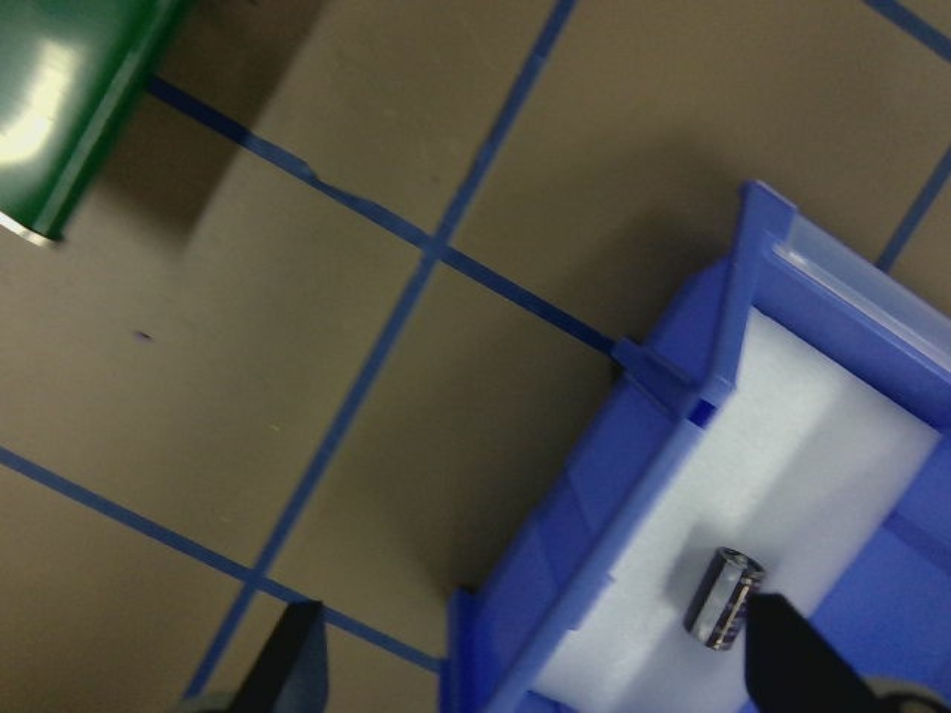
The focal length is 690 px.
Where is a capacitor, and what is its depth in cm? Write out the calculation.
Location: (724, 599)
Edges: (703, 642), (745, 555)
Apparent span = sqrt((745 - 703)^2 + (642 - 555)^2) = 97 px
Actual span ≈ 5.8 cm
Distance from the camera = focal length * actual span / apparent span = 690 * 5.8 / 97 = 41.3 cm
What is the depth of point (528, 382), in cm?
39.3
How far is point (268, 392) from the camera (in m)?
0.39
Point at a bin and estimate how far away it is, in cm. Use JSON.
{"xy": [587, 536], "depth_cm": 31.0}
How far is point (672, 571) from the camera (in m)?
0.41
